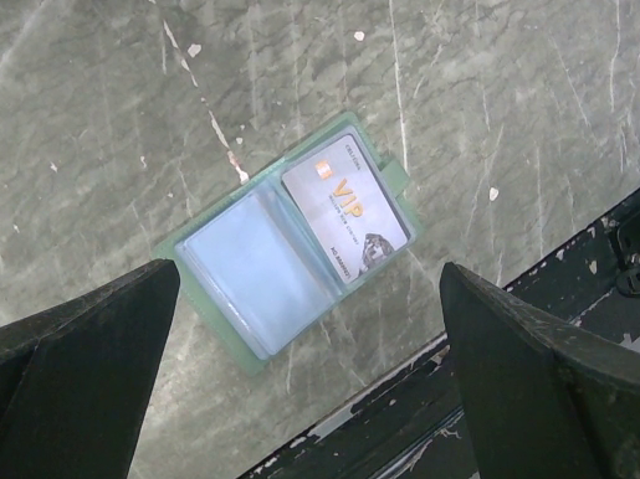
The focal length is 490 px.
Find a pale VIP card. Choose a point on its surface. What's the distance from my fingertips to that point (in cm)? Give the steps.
Where the fingertips would meet: pixel (331, 275), depth ~ 14.9 cm
Pale VIP card: pixel (334, 189), depth ~ 31.8 cm
Forward = object depth - fingertip depth = 31.8 - 14.9 = 16.9 cm
Right of the fingertips ~ 0.4 cm
Down from the fingertips ~ -3.5 cm
Total distance = sqrt(forward**2 + right**2 + down**2) = sqrt(16.9**2 + 0.4**2 + (-3.5)**2) = 17.3 cm
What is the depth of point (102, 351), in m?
0.099
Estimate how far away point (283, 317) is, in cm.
31.0
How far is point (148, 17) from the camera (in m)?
0.283
